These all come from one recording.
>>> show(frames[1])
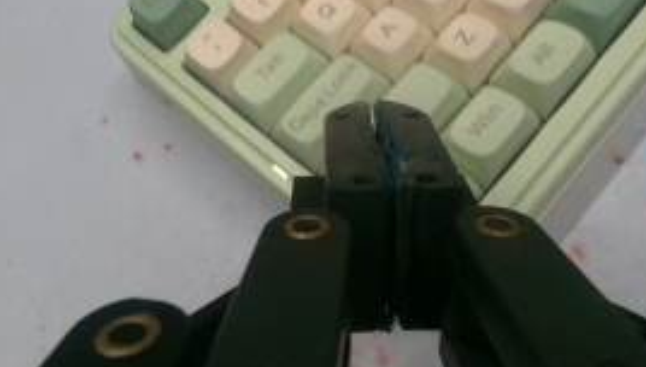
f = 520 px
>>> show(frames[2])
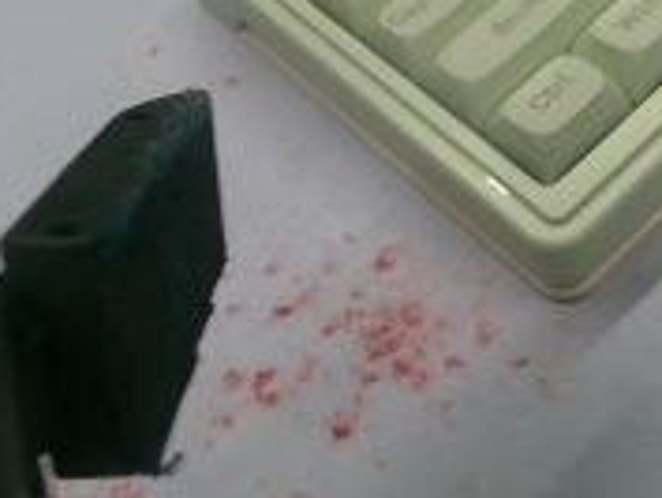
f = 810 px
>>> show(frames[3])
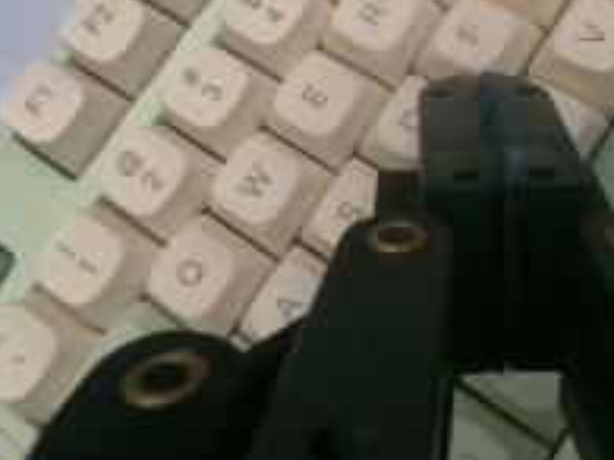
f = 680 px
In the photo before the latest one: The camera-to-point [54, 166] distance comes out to 22.8 centimeters.
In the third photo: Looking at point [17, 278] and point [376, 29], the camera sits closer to point [376, 29].
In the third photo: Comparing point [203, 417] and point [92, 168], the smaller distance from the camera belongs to point [203, 417].
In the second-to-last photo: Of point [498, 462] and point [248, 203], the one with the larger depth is point [248, 203].
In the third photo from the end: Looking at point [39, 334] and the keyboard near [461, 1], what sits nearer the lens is the keyboard near [461, 1].
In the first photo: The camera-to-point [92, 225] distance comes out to 18.3 centimeters.
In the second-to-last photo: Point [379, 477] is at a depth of 15.2 centimeters.
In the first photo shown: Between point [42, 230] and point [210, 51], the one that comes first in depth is point [210, 51].
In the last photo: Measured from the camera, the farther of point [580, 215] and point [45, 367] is point [45, 367].
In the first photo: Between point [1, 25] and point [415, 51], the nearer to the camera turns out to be point [415, 51].
